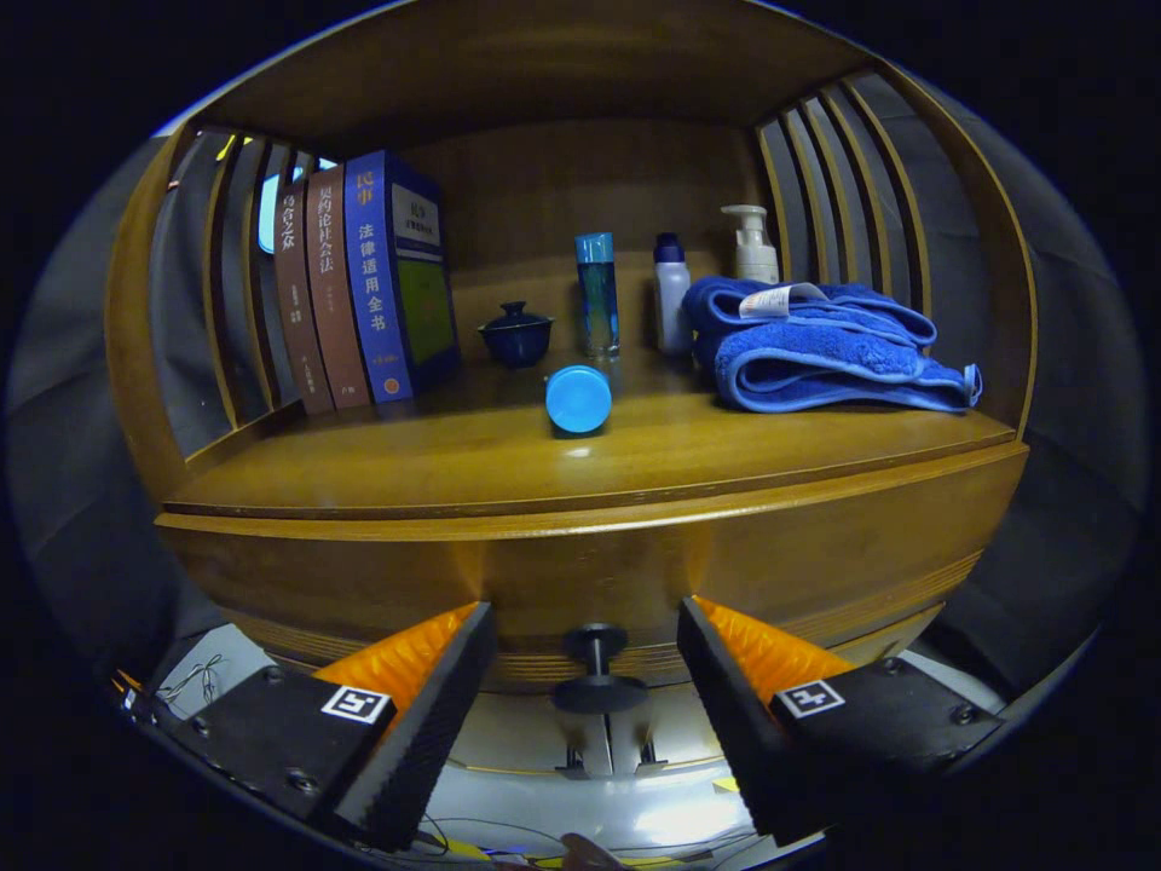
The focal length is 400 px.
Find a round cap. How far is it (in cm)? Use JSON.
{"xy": [577, 385], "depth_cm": 18.1}
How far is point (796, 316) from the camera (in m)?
0.187
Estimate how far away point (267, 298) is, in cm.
24.7
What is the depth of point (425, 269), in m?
0.347
